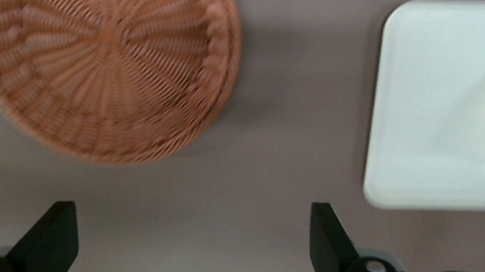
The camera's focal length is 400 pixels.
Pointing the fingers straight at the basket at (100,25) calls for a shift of 5.1 in to the left and 2.6 in up.
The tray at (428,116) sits 16.4 in from the gripper's fingertips.
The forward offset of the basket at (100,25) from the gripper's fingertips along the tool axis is 12.1 in.
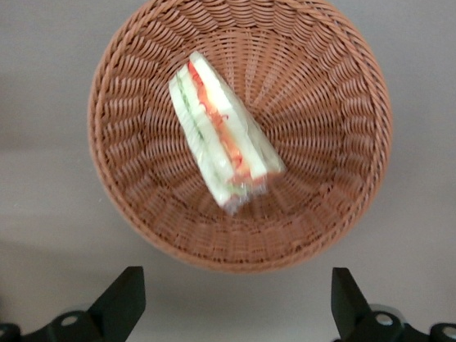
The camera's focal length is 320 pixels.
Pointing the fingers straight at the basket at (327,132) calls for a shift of 3.2 in to the right and 2.4 in up.
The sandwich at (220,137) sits 4.9 in from the gripper's fingertips.
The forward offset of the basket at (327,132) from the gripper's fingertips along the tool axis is 7.6 in.
